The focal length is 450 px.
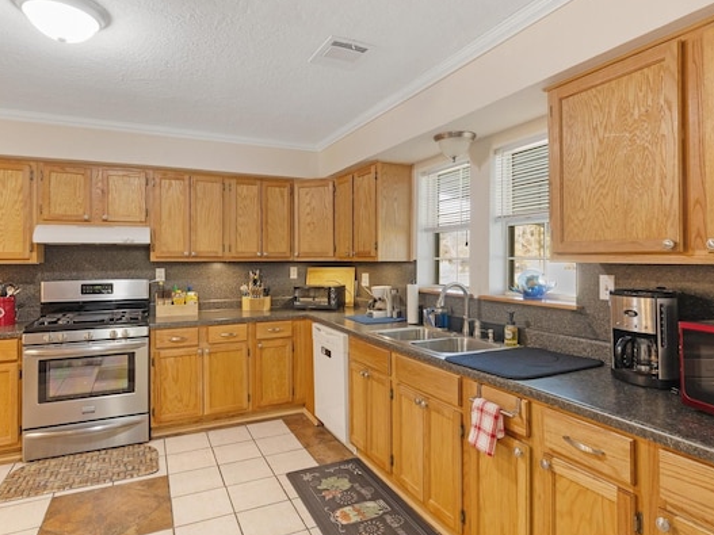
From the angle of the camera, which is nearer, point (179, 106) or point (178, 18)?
point (178, 18)

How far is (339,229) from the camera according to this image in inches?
166

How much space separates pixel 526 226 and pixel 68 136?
3.43m

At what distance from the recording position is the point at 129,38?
86.7 inches

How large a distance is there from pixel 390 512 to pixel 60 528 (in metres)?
1.75

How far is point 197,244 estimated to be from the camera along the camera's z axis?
3979 millimetres

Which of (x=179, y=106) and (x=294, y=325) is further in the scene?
(x=294, y=325)

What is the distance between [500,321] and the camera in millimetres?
2853

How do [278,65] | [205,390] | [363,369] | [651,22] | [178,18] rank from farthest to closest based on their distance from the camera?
[205,390] > [363,369] > [278,65] > [178,18] > [651,22]

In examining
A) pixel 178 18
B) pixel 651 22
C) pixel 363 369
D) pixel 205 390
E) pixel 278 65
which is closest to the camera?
pixel 651 22

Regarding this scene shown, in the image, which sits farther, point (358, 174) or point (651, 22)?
point (358, 174)

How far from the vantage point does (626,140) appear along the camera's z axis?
175cm

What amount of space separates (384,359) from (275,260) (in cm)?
195

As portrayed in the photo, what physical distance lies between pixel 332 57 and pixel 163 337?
246cm

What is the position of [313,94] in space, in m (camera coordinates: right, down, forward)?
(-0.29, -1.16, 2.99)

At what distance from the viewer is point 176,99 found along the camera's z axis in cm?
305

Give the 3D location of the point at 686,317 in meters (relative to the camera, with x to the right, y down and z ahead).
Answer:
(1.33, 0.20, 1.88)

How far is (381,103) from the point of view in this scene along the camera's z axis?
3.15m

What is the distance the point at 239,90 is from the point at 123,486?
260 cm

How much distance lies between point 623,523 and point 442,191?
2575 mm

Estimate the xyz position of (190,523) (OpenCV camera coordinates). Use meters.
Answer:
(-0.89, 1.36, 2.44)

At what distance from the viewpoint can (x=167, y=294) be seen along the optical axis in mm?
4045

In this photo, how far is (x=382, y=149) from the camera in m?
3.30
